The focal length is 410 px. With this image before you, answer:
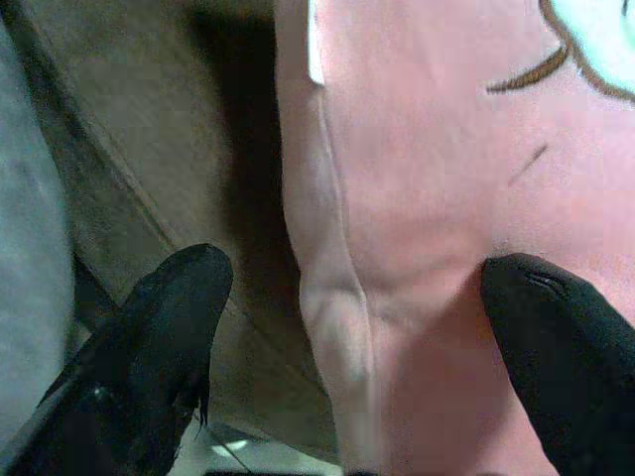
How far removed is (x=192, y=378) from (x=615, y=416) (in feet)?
0.24

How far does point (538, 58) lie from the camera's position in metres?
0.09

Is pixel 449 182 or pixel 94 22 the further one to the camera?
pixel 94 22

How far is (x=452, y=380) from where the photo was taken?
108 millimetres

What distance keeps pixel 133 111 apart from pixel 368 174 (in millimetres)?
121

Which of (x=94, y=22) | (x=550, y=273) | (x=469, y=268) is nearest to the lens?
(x=550, y=273)

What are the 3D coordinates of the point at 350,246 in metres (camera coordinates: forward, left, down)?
(0.108, -0.008, 0.002)

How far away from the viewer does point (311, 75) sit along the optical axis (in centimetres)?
9.7

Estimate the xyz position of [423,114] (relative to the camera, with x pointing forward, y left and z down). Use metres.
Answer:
(0.095, -0.024, -0.029)

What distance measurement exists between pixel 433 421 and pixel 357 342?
1.15 inches

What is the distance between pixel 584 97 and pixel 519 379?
0.06 meters

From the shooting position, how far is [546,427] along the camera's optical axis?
0.248 ft

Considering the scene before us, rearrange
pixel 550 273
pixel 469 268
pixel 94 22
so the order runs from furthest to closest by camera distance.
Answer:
pixel 94 22 → pixel 469 268 → pixel 550 273

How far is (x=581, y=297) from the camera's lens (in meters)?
0.07

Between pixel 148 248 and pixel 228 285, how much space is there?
0.300 ft

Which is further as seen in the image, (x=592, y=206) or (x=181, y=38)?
(x=181, y=38)

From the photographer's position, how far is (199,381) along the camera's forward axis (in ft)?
0.29

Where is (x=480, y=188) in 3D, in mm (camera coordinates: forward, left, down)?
(98, -38, -12)

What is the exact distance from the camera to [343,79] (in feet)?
0.32

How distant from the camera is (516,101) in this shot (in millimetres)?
92

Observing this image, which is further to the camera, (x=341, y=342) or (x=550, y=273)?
(x=341, y=342)

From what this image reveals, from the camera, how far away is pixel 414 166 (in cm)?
10.0

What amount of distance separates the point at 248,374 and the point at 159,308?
141mm
